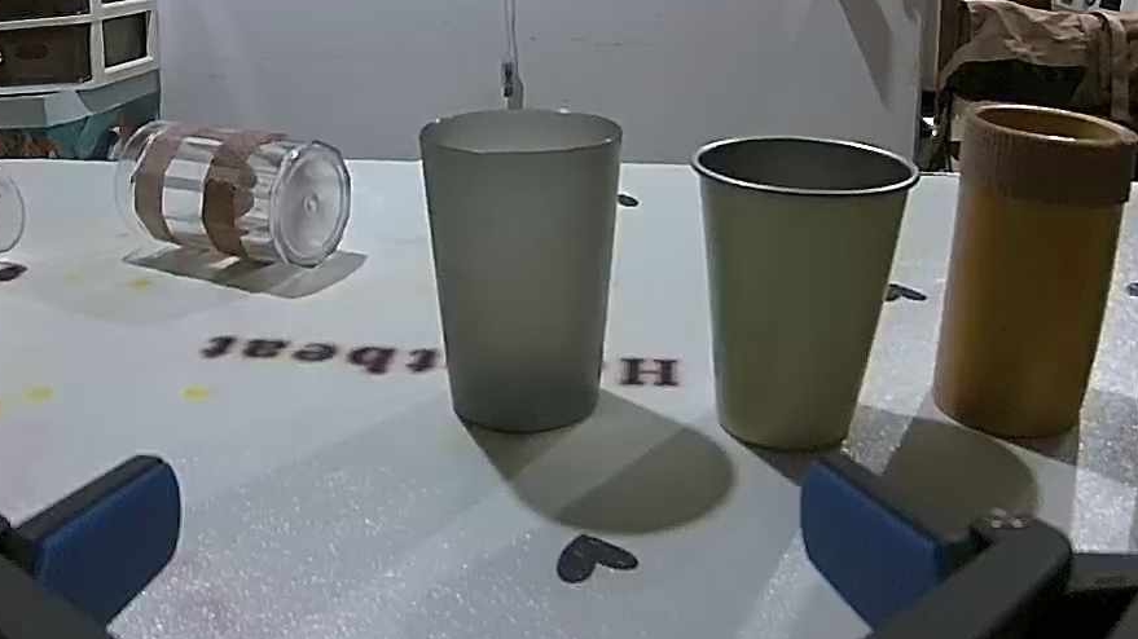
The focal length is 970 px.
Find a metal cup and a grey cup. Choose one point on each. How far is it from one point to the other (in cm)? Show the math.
Metal cup: at (804, 217), depth ≈ 29.9 cm
Grey cup: at (524, 188), depth ≈ 32.5 cm
Gap across the image ≈ 9.0 cm
Depth gap = 32.5 − 29.9 = 2.6 cm
Total distance = √(gap across the image² + depth gap²) = √(9.0² + 2.6²) = 9.4 cm
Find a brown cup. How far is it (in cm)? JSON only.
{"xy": [1042, 176], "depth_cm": 30.1}
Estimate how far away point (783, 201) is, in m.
0.299
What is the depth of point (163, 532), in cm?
12.9
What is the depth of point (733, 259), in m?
0.322
